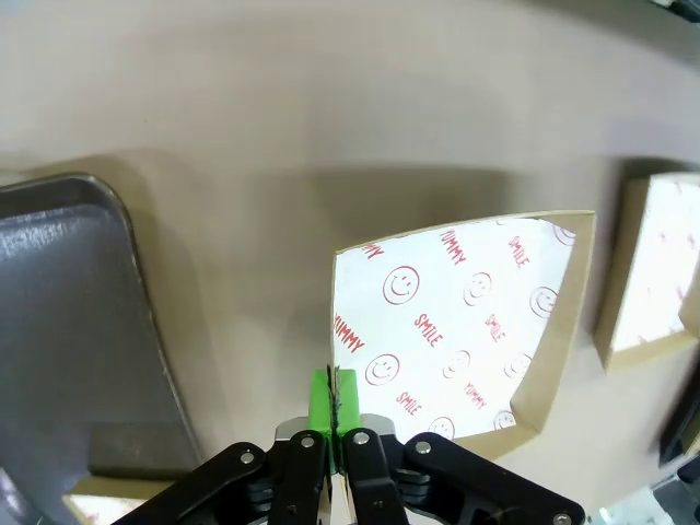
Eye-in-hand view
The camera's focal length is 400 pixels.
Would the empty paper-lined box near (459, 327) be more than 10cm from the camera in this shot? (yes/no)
yes
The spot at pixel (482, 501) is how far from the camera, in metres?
0.077m
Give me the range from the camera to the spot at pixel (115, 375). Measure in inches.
8.7in
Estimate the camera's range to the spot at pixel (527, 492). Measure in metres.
0.074m
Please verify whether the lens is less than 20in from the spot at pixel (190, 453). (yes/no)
yes
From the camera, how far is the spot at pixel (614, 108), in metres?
0.193m
